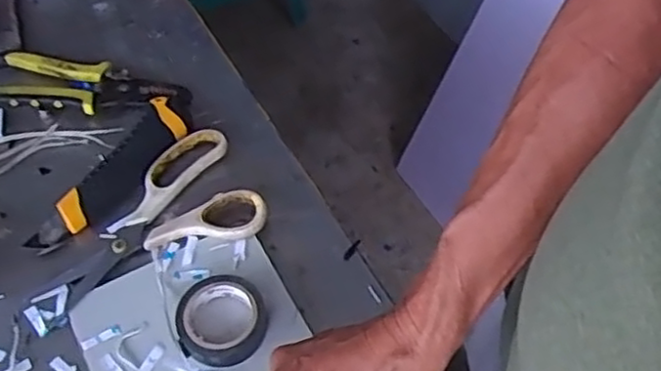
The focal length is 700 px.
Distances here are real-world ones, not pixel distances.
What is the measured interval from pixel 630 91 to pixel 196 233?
311 mm

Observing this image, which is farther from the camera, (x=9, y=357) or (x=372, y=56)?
(x=372, y=56)

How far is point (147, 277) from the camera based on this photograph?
1.632 feet

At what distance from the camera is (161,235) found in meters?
0.511

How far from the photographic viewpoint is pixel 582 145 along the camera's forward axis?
1.151ft

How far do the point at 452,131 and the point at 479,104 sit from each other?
0.281 ft

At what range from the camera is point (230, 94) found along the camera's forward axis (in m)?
0.607

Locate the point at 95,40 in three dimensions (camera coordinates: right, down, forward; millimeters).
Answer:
(-214, -132, 640)

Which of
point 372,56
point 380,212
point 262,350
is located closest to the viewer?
point 262,350

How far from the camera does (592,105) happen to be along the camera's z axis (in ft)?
1.140

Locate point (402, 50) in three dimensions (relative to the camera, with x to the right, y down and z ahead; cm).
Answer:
(17.2, -32.4, 168.5)

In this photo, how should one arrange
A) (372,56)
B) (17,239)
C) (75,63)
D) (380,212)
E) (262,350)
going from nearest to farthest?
1. (262,350)
2. (17,239)
3. (75,63)
4. (380,212)
5. (372,56)

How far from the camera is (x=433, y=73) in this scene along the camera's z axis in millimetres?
1621

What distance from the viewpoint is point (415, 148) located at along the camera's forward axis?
1406 millimetres

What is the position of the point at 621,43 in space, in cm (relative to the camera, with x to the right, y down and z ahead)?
(14.1, -6.9, 34.2)

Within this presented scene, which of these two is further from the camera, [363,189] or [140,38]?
[363,189]

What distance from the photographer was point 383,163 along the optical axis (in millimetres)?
1506

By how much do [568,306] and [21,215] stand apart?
424 mm

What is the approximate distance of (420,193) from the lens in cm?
142.7

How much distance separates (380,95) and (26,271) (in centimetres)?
118.8

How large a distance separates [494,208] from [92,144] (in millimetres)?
347

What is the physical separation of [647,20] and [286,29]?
1.451 m

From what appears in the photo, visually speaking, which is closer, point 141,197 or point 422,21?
point 141,197
